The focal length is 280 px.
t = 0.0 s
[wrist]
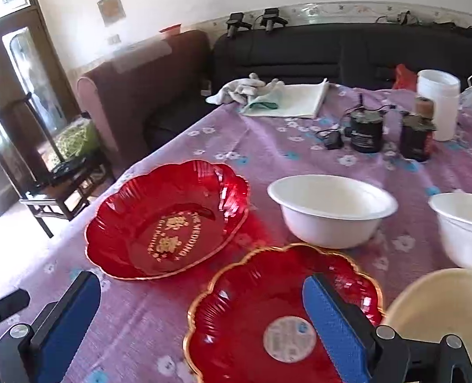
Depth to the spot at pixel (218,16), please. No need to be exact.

approx. 5 feet

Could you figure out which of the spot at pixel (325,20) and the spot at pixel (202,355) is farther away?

the spot at pixel (325,20)

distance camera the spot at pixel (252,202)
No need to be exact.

approx. 1 foot

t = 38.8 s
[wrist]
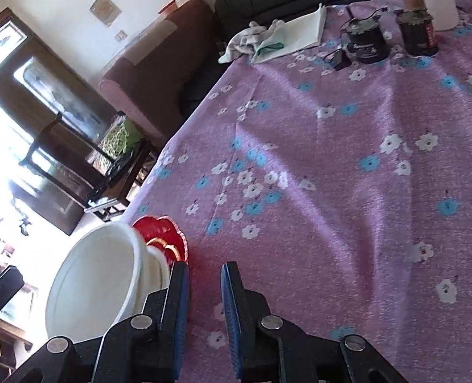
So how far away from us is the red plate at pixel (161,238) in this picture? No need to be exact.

approx. 1 foot

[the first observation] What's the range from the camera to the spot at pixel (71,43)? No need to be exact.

approx. 8 feet

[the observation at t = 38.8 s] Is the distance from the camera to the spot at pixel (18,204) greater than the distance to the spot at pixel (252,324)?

yep

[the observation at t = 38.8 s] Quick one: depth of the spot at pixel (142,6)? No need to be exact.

approx. 6 feet

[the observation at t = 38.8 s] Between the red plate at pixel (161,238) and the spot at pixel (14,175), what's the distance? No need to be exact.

approx. 10 feet

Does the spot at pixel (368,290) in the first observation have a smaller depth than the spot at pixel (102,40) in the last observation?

yep

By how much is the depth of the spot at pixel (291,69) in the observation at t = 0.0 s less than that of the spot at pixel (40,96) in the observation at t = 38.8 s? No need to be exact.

3 feet

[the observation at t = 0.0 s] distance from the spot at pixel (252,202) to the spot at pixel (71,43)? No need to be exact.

approx. 11 feet

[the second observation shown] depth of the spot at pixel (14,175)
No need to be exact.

approx. 7 feet

